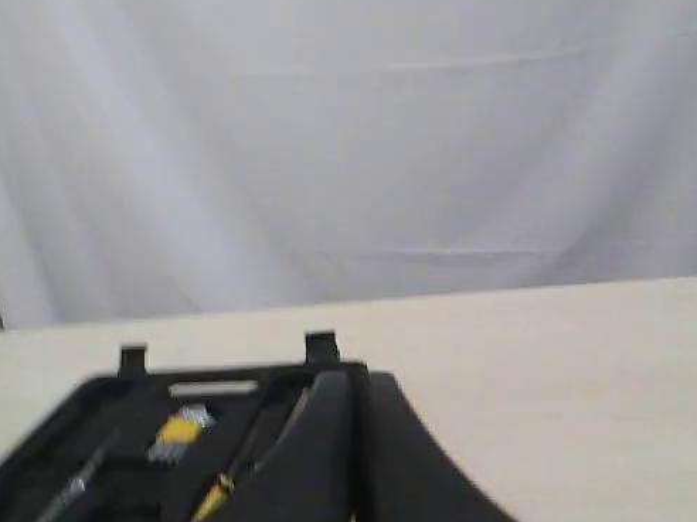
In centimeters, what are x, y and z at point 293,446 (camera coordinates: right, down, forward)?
(-0.7, 2.4, 8.9)

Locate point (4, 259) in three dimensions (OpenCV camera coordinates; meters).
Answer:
(-0.499, -0.002, 1.013)

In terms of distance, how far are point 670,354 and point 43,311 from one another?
2.903ft

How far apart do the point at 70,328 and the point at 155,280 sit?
224 mm

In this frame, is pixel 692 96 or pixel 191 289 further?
pixel 191 289

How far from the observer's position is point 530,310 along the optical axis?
25.08 inches

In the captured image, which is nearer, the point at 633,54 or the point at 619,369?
the point at 619,369

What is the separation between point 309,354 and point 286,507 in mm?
545

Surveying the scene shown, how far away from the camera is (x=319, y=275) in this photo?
1024 millimetres

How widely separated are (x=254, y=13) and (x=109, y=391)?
53.8cm

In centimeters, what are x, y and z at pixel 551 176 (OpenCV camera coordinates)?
(27.1, -11.3, 93.6)

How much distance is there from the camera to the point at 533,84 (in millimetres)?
900

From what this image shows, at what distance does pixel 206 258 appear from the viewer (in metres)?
1.011

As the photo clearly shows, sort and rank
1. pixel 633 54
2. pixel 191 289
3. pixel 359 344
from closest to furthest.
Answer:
pixel 359 344 < pixel 633 54 < pixel 191 289

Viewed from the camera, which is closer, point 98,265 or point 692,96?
point 692,96

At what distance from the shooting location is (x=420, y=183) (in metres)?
0.960

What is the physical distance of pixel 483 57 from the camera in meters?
0.897

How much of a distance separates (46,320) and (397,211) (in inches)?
22.23

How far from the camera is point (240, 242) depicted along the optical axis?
1013mm

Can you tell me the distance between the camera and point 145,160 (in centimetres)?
96.1

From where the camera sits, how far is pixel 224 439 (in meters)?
0.496

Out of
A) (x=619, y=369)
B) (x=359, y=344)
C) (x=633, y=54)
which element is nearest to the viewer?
(x=619, y=369)

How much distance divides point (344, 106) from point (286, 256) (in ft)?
0.768
